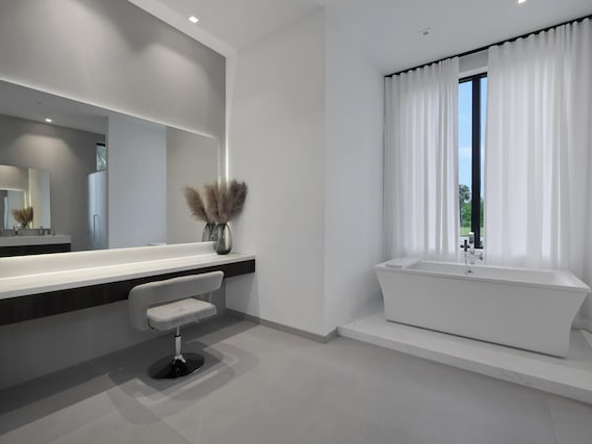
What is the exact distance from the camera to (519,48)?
290 cm

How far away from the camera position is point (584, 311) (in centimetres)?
266

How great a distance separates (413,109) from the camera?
361cm

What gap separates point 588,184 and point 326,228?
2.52 meters

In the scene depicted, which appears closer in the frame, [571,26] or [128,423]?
[128,423]

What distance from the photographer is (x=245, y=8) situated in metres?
2.67

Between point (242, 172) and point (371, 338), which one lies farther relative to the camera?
point (242, 172)

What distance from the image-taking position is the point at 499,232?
3059 millimetres

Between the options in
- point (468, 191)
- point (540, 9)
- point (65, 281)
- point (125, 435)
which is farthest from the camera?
point (468, 191)

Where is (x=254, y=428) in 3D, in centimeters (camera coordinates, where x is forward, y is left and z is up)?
(163, 23, -115)

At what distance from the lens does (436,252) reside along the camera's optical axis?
3.48m

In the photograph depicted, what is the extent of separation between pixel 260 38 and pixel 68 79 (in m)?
1.82

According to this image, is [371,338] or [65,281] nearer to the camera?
[65,281]

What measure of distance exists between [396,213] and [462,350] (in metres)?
1.85

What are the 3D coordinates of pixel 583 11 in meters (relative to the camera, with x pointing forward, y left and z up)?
(2.52, -2.63, 1.92)

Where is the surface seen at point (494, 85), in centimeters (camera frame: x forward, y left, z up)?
(306, -217, 149)

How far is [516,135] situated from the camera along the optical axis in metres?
2.96

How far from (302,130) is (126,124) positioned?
5.26 feet

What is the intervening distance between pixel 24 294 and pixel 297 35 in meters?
2.95

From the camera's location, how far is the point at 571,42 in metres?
2.66

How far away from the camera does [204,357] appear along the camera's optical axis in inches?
97.8

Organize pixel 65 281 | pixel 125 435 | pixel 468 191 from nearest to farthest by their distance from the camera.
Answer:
pixel 125 435
pixel 65 281
pixel 468 191

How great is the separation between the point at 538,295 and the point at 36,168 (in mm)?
4080
